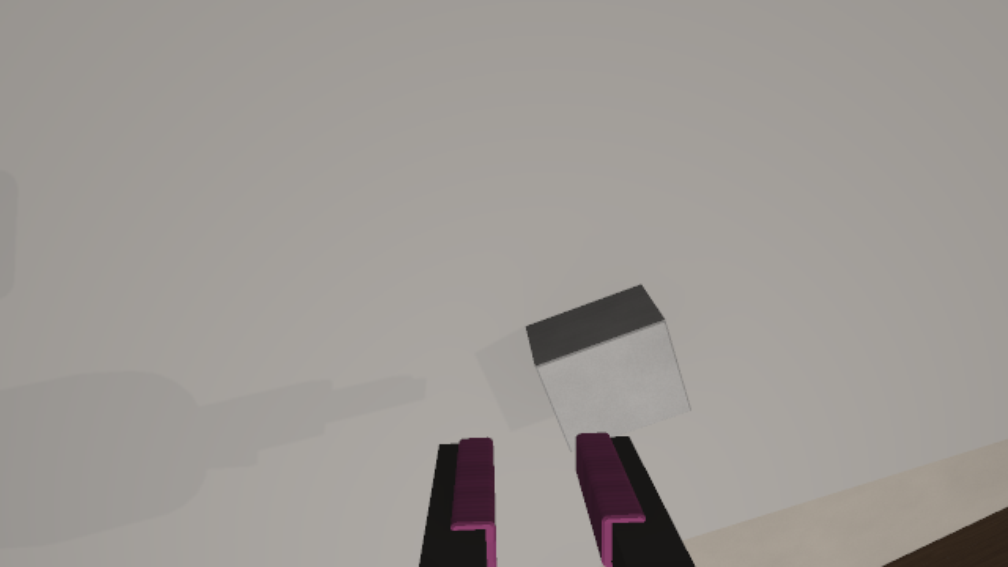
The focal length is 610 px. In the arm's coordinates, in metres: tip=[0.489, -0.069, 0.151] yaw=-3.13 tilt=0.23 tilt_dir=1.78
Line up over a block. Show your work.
Block: at (608, 366)
Going straight down, the gripper lands at: (507, 312)
Offset right in the image ≈ 0.034 m
Offset up in the image ≈ -0.008 m
Image right, in the arm's axes = (cos(yaw), sin(yaw)) = (cos(-3.13), sin(-3.13)) = (-1.000, -0.012)
Image up, in the arm's axes = (-sin(yaw), cos(yaw)) = (0.012, -1.000)
Move = offset right * image right + offset up * image up = 0.034 * (-1.000, -0.012) + (-0.008) * (0.012, -1.000) = (-0.034, 0.008) m
Goal = tip + move = (0.489, -0.069) + (-0.034, 0.008) = (0.455, -0.061) m
Distance to move = sqrt((-0.034)^2 + 0.008^2) = 0.035 m
Lined up before moving (within 0.02 m)? 0.035 >= 0.02, so no
